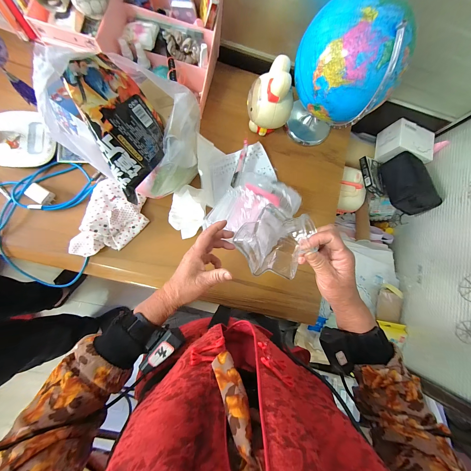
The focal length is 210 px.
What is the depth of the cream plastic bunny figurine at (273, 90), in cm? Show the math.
Edges: (277, 56), (282, 127)
Physical size across the line of sight ~ 18.1 cm
Apparent size = sqrt((282 - 277)**2 + (127 - 56)**2) = 71 px
Distance = focal length * physical size / apparent size = 210 * 18.1 / 71 = 53.5 cm
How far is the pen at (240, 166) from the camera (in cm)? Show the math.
Edges: (247, 140), (233, 187)
Physical size across the line of sight ~ 12.6 cm
Apparent size = sqrt((247 - 233)**2 + (187 - 140)**2) = 49 px
Distance = focal length * physical size / apparent size = 210 * 12.6 / 49 = 54.0 cm
